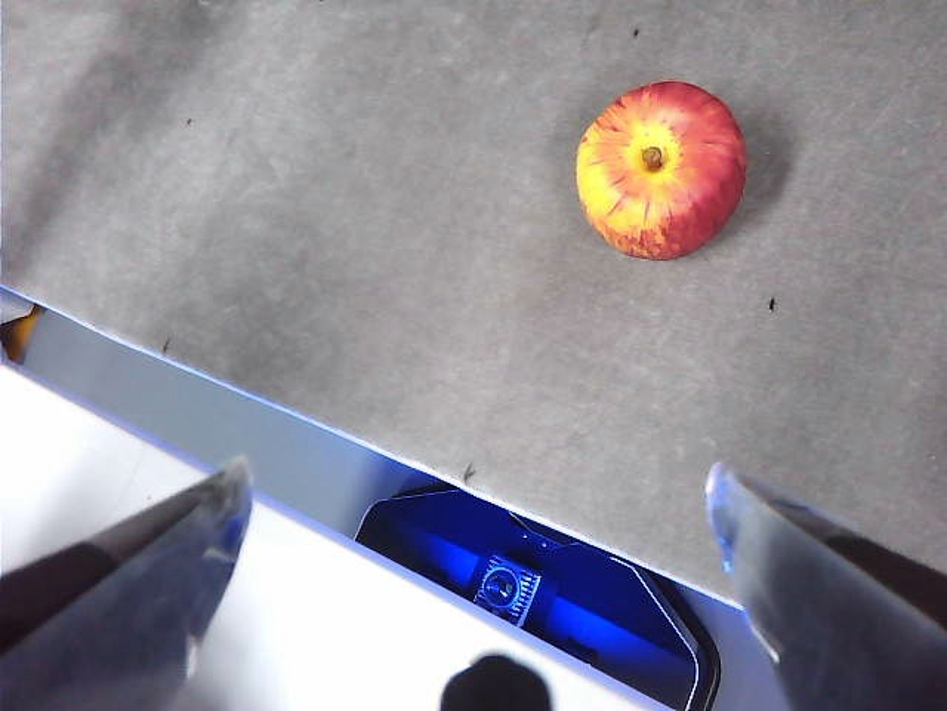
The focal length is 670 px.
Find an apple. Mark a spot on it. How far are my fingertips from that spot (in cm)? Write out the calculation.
Where the fingertips would meet: at (484, 482), depth ~ 13.4 cm
Apple: at (662, 156), depth ~ 27.2 cm
Forward = object depth - fingertip depth = 27.2 - 13.4 = 13.8 cm
Right of the fingertips ~ 7.2 cm
Down from the fingertips ~ -10.6 cm
Total distance = sqrt(forward**2 + right**2 + down**2) = sqrt(13.8**2 + 7.2**2 + (-10.6)**2) = 18.8 cm
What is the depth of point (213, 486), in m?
0.116
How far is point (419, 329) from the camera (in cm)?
36.0
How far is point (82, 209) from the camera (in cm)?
47.4
